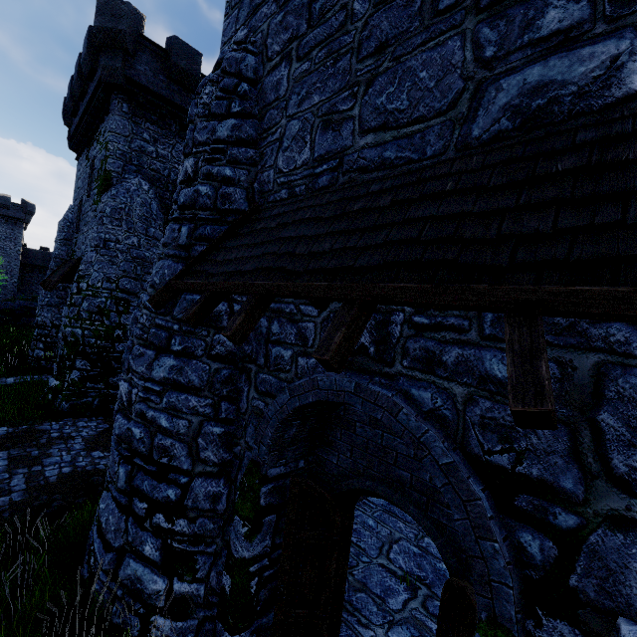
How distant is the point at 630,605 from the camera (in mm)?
1908

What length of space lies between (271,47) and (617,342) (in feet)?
20.6

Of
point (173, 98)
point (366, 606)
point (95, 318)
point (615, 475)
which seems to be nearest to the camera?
point (615, 475)

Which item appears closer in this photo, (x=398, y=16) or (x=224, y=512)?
(x=398, y=16)

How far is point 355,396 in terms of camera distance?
3355 millimetres

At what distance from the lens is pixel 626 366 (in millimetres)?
2008

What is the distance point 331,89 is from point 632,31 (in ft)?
9.82

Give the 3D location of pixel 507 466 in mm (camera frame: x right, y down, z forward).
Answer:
(1431, 1121, 2416)

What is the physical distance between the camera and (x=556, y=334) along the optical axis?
2270mm

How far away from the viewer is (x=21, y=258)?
51.1 m

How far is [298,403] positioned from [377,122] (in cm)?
340

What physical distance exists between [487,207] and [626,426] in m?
1.63

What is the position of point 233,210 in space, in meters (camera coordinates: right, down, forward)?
(-1.39, -1.76, 5.20)

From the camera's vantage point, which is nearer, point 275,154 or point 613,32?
point 613,32

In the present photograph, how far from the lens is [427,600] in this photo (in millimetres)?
5984

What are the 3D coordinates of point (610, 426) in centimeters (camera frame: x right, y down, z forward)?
(187, 69, 204)

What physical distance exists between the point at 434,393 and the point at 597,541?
1339mm

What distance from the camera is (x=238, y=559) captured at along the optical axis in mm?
4371

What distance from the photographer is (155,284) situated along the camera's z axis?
566 cm

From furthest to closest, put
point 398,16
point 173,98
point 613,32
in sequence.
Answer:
point 173,98 > point 398,16 > point 613,32

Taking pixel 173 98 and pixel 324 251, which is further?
pixel 173 98

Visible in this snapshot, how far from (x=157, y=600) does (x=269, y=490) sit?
7.69ft

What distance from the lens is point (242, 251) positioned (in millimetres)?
4086
